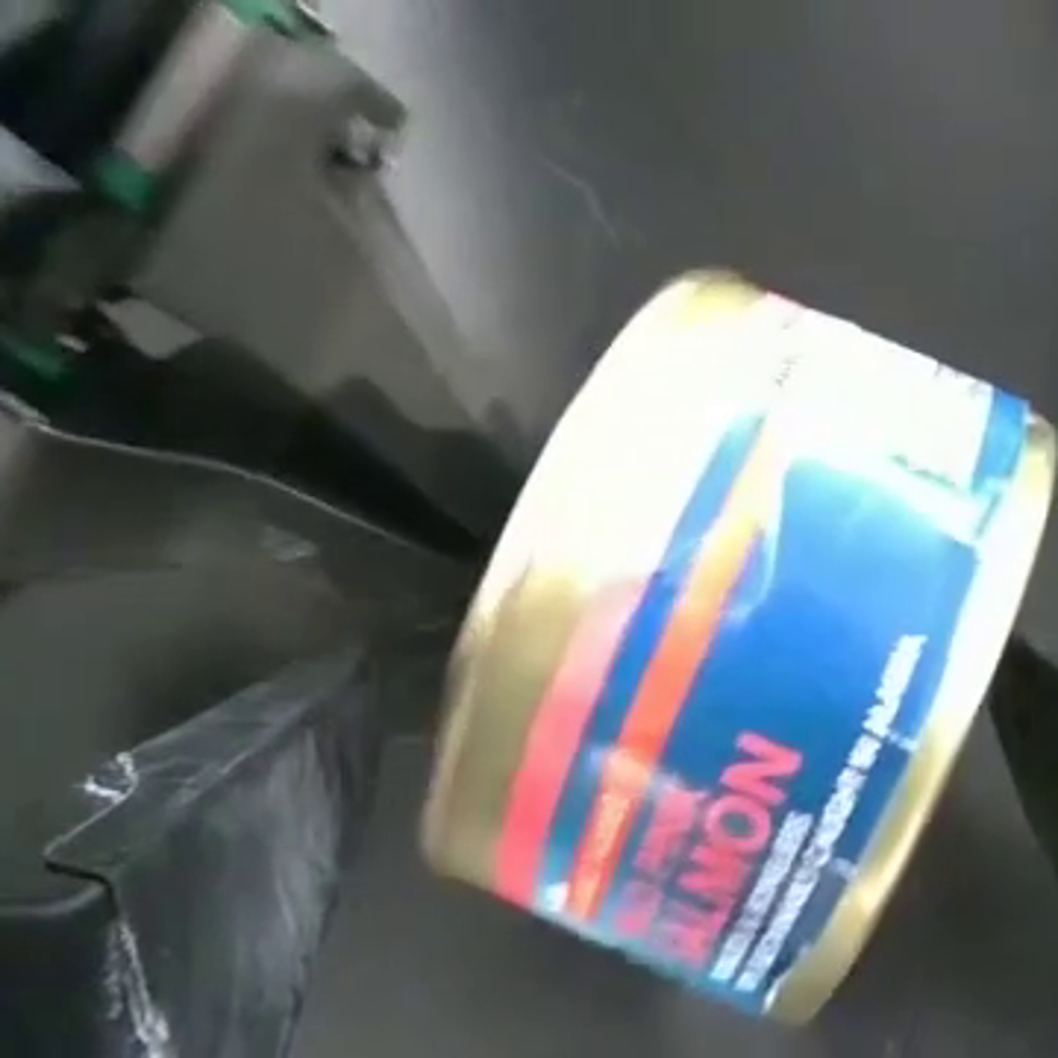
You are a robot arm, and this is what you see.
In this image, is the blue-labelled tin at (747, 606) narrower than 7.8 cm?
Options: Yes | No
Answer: Yes
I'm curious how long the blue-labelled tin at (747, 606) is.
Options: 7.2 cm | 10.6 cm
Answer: 7.2 cm
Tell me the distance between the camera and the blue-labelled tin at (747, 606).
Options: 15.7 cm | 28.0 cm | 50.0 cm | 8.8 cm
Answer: 8.8 cm
